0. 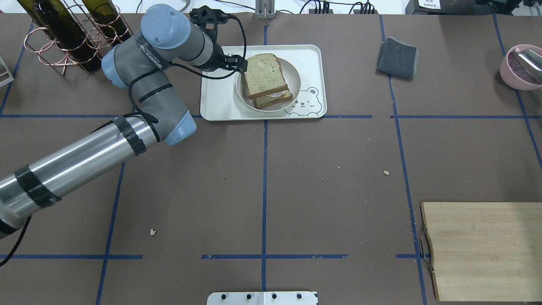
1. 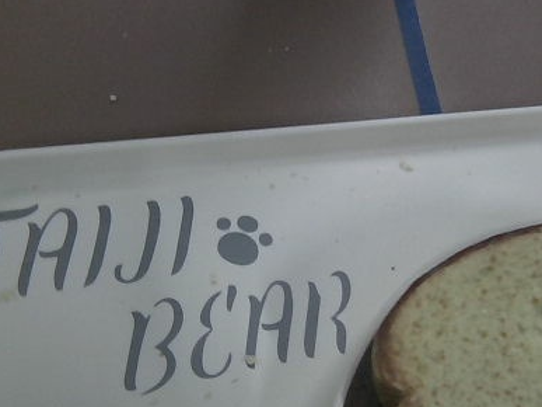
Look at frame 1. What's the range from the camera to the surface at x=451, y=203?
The surface at x=451, y=203 sits 25.7 centimeters from the camera.
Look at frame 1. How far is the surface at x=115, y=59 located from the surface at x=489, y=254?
The segment joining the surface at x=115, y=59 and the surface at x=489, y=254 has a length of 16.0 centimeters.
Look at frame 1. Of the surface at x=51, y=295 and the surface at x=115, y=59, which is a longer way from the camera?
Out of the surface at x=51, y=295 and the surface at x=115, y=59, the one further from the camera is the surface at x=115, y=59.
